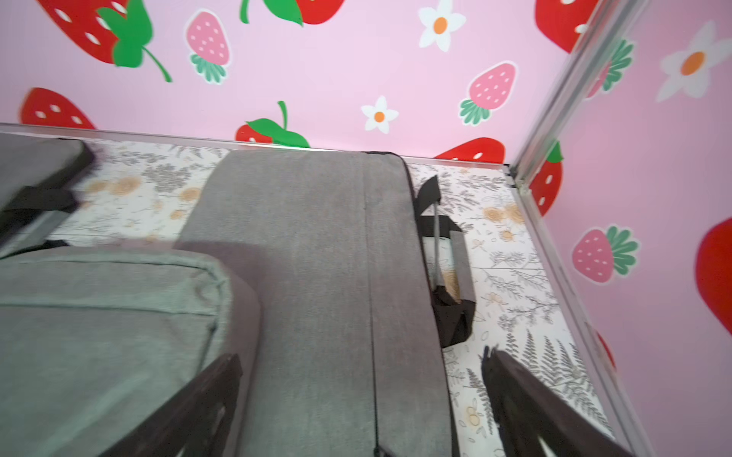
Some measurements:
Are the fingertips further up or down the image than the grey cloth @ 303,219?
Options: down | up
down
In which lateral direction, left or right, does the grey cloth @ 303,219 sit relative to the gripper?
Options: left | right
left
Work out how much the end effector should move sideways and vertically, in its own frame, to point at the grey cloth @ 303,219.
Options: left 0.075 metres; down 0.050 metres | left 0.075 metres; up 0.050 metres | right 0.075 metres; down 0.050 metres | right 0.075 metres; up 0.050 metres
left 0.075 metres; down 0.050 metres
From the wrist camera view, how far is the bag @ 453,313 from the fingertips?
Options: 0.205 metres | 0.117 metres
0.205 metres
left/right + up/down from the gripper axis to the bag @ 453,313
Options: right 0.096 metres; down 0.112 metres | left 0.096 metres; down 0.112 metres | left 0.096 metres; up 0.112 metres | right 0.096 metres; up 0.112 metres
right 0.096 metres; down 0.112 metres
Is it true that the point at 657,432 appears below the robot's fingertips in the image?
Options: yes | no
yes
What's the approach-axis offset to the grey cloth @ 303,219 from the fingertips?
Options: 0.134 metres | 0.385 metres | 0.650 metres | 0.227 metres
0.227 metres
